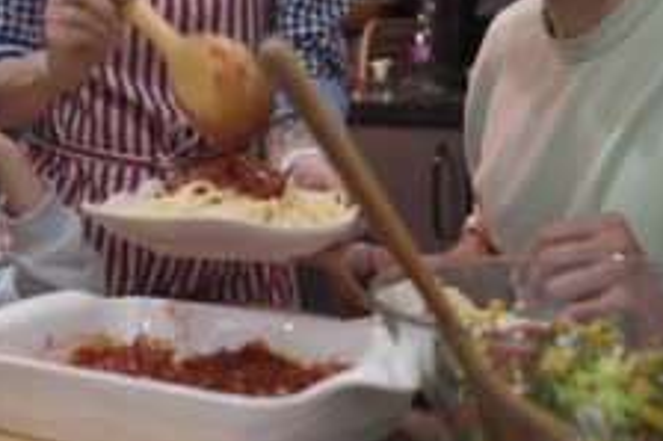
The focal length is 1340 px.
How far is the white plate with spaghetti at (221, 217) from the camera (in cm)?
110.2
